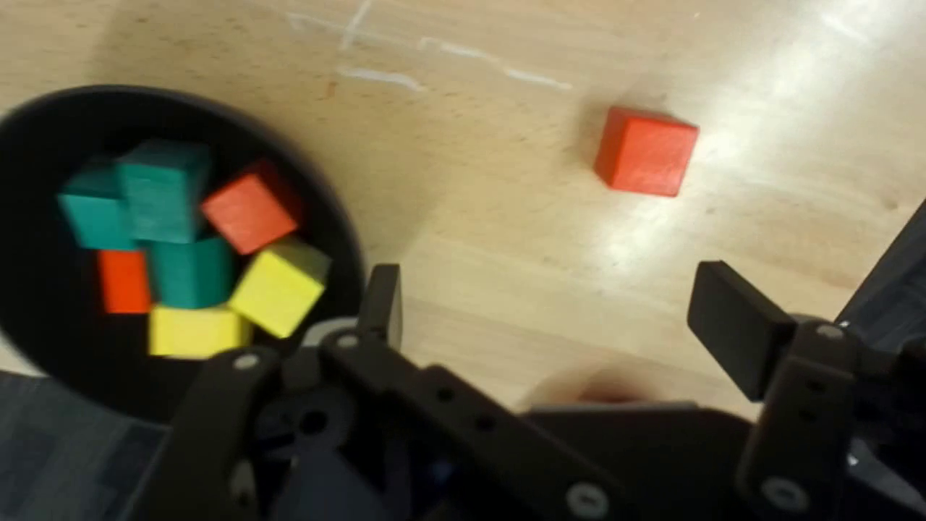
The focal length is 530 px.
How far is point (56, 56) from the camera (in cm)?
26.2
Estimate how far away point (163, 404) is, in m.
0.275
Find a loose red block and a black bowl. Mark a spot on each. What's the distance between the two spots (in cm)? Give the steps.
Loose red block: at (644, 156), depth: about 26.2 cm
Black bowl: at (94, 348), depth: about 27.7 cm
Difference in the image plane: about 29.8 cm
Depth difference = 27.7 - 26.2 = 1.5 cm
Distance = sqrt(difference in the image plane^2 + depth difference^2) = sqrt(29.8^2 + 1.5^2) = 29.8 cm
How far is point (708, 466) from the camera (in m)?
0.080
